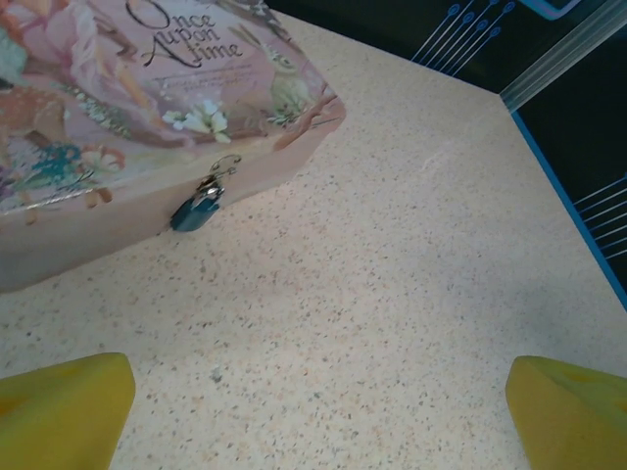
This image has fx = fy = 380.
Please tell me if, in the camera image, the end effector must shift up or down to be aimed at the pink illustrated tin at (88, 107).

up

How far does the hand need to go straight ahead to be even with the pink illustrated tin at (88, 107) in centimetres? Round it. Digits only.

12

What is the lateral distance, with direction, from the gripper tips to the pink illustrated tin at (88, 107) in centimetres? Round it.

left by 11

Say whether the tiny thin-shackled padlock at (197, 211) is left of the gripper. True or false?

true

